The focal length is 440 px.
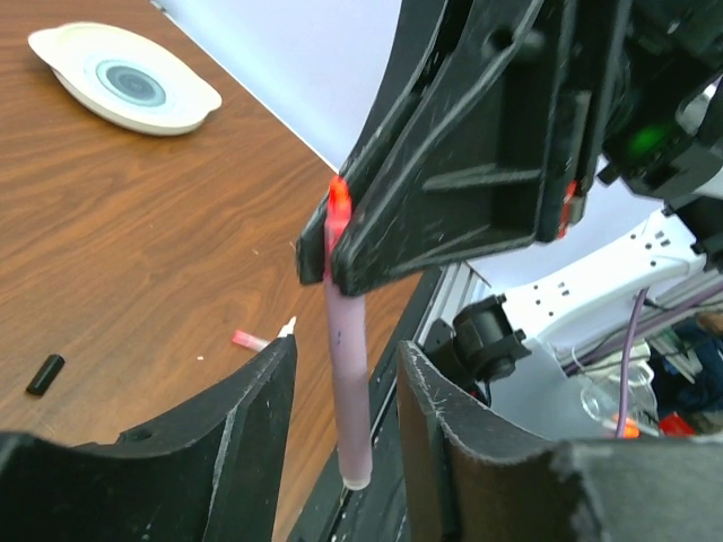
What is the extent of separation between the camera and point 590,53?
13.5 centimetres

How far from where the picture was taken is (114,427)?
1.133 ft

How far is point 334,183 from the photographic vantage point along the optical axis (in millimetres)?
119

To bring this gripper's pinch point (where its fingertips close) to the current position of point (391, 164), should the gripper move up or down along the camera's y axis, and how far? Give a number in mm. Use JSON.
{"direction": "up", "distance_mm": 54}

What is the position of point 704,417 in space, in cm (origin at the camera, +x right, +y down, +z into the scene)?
(111.9, 47.6, 145.1)

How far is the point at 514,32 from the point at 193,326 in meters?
0.402

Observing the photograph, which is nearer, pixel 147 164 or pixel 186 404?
pixel 186 404

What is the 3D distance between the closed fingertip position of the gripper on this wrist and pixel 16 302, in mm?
348

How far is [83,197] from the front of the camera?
445 mm

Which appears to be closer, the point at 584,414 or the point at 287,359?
the point at 287,359

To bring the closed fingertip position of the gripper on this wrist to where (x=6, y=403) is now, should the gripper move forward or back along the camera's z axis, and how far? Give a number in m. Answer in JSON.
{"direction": "forward", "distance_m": 0.166}

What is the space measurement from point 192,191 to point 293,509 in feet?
1.237

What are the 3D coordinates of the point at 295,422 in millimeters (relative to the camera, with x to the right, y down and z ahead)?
(-74, 149, 442)

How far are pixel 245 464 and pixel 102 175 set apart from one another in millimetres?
495

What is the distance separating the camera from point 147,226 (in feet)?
1.546

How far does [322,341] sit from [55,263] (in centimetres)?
27.7

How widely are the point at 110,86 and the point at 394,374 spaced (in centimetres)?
51.0

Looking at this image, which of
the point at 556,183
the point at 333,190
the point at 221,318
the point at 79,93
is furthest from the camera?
the point at 79,93

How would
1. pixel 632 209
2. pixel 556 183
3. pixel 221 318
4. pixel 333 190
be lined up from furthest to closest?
pixel 632 209 → pixel 221 318 → pixel 556 183 → pixel 333 190

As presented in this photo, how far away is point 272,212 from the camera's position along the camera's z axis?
604 mm

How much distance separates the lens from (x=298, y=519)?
1.280 ft

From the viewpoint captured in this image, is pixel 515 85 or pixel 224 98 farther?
pixel 224 98

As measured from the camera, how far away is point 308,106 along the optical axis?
0.796 m

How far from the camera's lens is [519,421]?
64.9 centimetres

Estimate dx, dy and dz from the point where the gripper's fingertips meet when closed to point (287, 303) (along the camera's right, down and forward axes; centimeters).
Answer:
(-8.9, 1.0, 37.9)

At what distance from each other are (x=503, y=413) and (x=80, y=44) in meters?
0.749

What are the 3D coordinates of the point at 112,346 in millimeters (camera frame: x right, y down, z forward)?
(-223, 62, 379)
